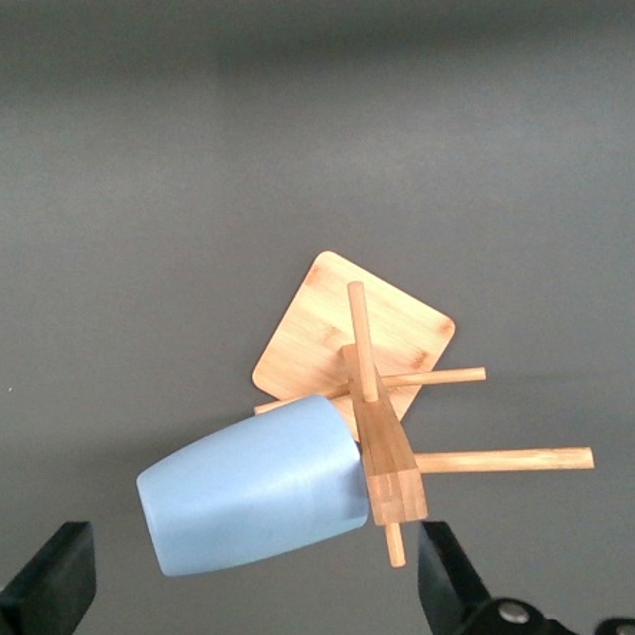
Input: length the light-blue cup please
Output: 4.2 inches.
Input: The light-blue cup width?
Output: 2.7 inches.
